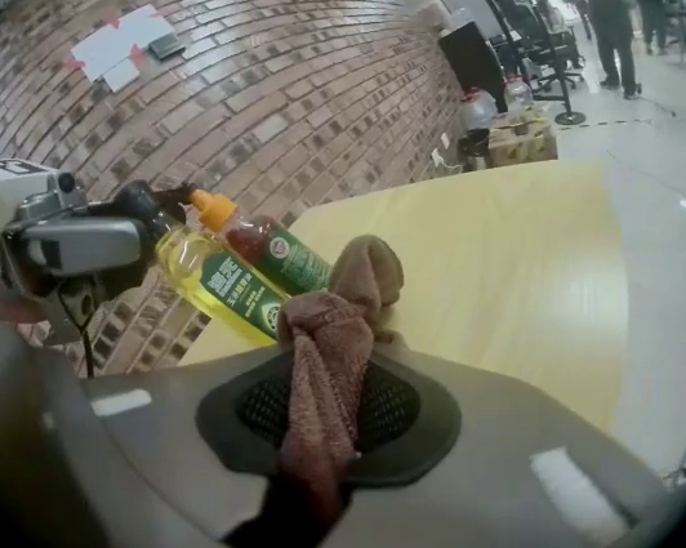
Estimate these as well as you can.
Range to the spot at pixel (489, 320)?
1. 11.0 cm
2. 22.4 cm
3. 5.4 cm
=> 1
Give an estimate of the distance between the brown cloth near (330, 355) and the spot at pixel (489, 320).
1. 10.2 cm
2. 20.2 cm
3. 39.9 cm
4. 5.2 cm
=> 1
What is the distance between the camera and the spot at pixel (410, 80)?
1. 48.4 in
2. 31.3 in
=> 2
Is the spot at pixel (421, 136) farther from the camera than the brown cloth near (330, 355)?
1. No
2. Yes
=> 2
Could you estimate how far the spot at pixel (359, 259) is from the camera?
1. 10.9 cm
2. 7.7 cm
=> 1
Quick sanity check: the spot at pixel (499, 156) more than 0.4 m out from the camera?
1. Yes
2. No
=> 1
